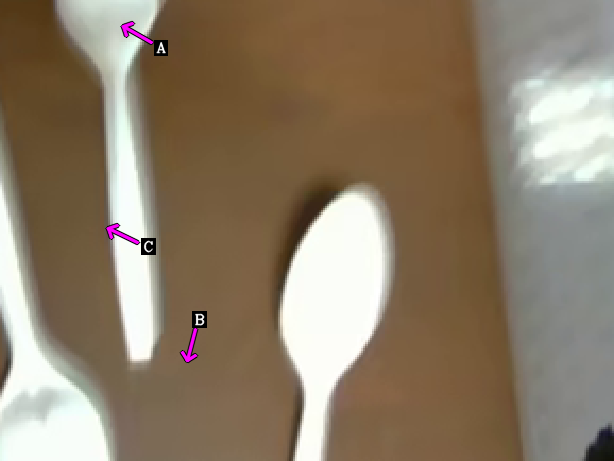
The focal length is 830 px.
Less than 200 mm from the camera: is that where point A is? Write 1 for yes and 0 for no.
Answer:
0
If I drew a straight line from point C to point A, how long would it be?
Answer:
73 mm
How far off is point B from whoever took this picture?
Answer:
293 mm
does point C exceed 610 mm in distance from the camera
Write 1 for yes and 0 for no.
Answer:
0
